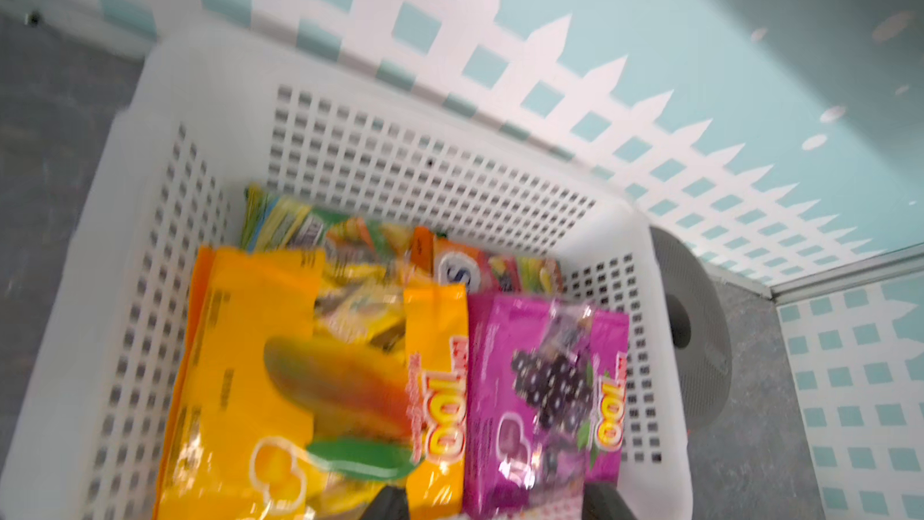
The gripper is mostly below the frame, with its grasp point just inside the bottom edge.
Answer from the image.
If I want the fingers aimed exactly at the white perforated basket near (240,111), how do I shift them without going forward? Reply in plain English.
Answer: Approximately 0.143 metres to the left and 0.074 metres up.
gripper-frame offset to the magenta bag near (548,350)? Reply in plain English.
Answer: The TCP reaches the magenta bag near (548,350) after a tool-frame translation of 0.041 metres to the right, 0.072 metres down and 0.166 metres forward.
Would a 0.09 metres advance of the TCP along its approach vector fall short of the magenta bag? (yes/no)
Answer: Yes
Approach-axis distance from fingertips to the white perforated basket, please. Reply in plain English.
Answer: 0.177 metres from the fingertips.
